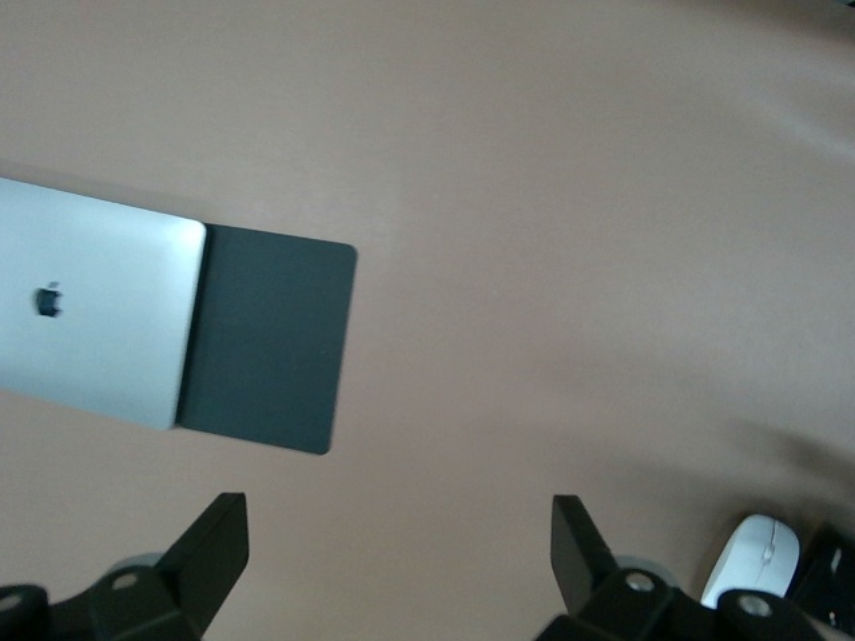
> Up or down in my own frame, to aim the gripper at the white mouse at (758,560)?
down
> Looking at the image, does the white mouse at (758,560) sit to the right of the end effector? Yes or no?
yes
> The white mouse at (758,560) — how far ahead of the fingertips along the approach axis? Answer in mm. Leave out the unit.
279
